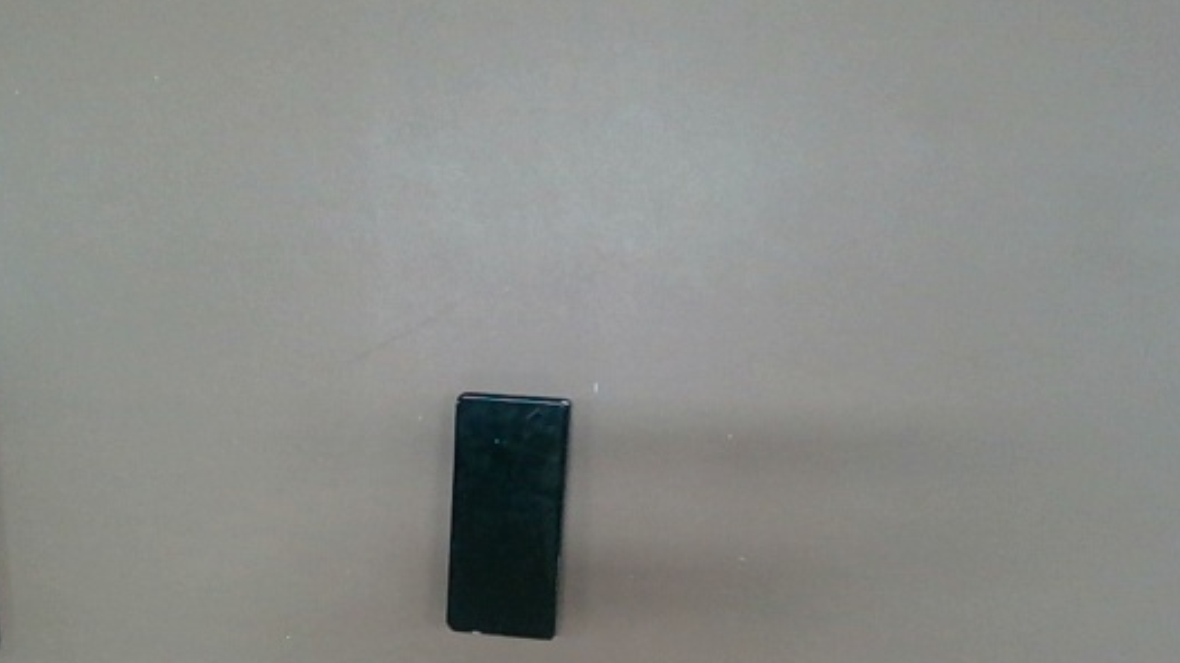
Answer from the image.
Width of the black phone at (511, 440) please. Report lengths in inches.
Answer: around 2.7 inches
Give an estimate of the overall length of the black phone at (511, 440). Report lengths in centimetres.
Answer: around 15.5 centimetres
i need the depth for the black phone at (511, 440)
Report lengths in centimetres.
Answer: around 54.5 centimetres
